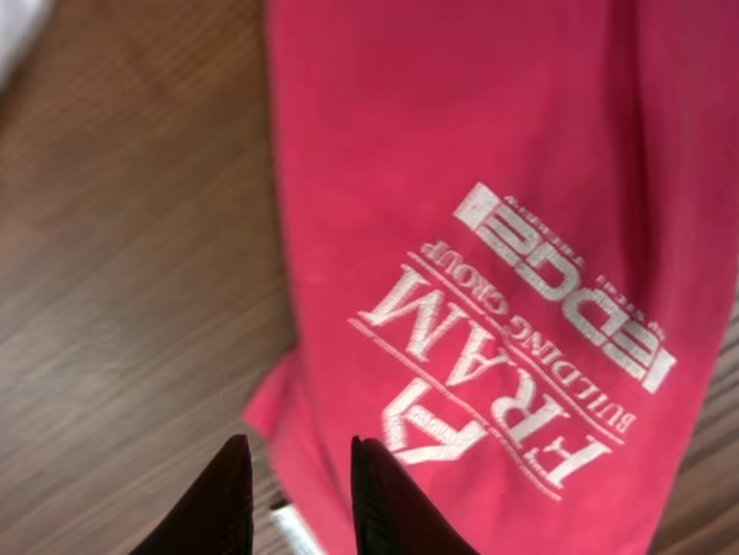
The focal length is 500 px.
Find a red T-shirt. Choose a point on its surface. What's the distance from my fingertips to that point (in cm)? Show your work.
Where the fingertips would meet: at (311, 459), depth ≈ 9.5 cm
Red T-shirt: at (518, 141), depth ≈ 17.3 cm
Forward = object depth - fingertip depth = 17.3 - 9.5 = 7.8 cm
Right of the fingertips ≈ 7.2 cm
Down from the fingertips ≈ -8.2 cm
Total distance = √(forward² + right² + down²) = √(7.8² + 7.2² + (-8.2)²) = 13.4 cm
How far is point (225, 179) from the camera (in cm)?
18.5
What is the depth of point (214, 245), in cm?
18.9
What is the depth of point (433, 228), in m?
0.178
